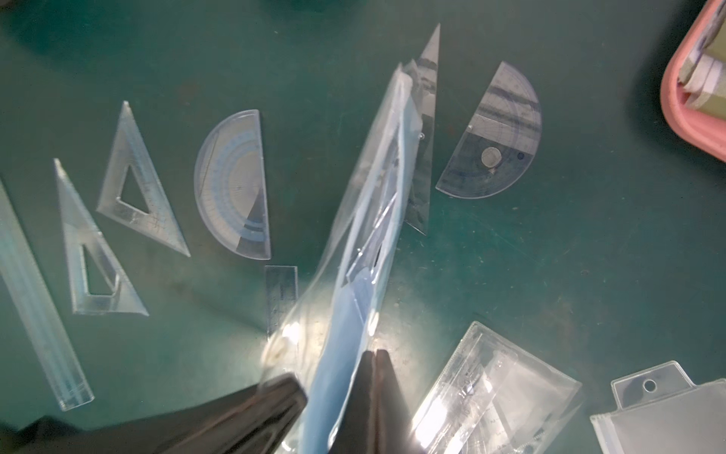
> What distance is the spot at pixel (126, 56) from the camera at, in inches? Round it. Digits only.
8
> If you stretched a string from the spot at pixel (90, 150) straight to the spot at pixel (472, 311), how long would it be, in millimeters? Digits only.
327
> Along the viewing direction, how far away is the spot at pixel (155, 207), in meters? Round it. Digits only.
0.21
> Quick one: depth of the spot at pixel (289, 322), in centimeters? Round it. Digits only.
20
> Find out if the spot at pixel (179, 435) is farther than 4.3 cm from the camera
yes
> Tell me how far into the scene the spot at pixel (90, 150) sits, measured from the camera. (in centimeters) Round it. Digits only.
21
